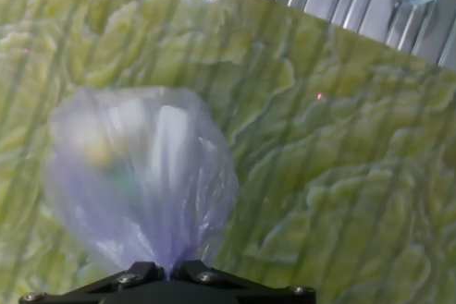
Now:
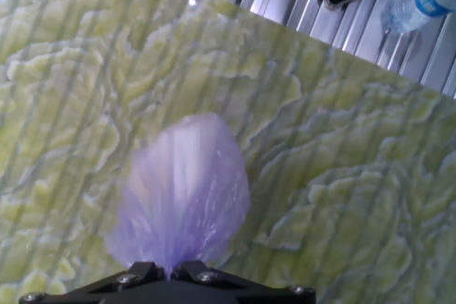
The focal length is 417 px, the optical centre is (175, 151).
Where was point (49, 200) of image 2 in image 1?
[0, 212]
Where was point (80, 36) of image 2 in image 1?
[27, 19]
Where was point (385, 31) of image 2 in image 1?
[394, 5]
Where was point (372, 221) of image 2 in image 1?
[381, 228]
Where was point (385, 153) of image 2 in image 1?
[397, 148]
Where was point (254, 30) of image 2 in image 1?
[237, 6]
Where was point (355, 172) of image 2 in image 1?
[362, 171]
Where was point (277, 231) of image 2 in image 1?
[270, 241]
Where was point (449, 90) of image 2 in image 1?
out of view
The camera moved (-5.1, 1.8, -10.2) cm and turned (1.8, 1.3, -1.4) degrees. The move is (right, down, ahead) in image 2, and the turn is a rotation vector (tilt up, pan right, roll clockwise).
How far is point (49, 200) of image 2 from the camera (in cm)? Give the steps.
Match in image 1: (0, 212)
Lens distortion: small
With the camera's turn undone = (0, 212) rotated by (-1.8, -1.3, 1.4) degrees = (-14, 222)
Parallax in x = -14 − 49 = -63 px
Pixels from centre = -14 − 175 = -189 px
Depth = (focal length × move right − pixels from centre × move ahead) ÷ parallax = (417 × (-5.1) − (-189) × (-10.2)) ÷ (-63) = (-2126.7 − 1927.8) ÷ (-63) = -4054.5 ÷ (-63) = 64.4 cm
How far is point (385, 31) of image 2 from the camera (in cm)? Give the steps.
Match in image 1: (394, 5)
Lens distortion: small
With the camera's turn undone = (394, 5) rotated by (-1.8, -1.3, 1.4) degrees = (383, 26)
Parallax in y = 26 − 31 = -5 px, too small to triangulate
Depth by eye ≈ 67.3 cm
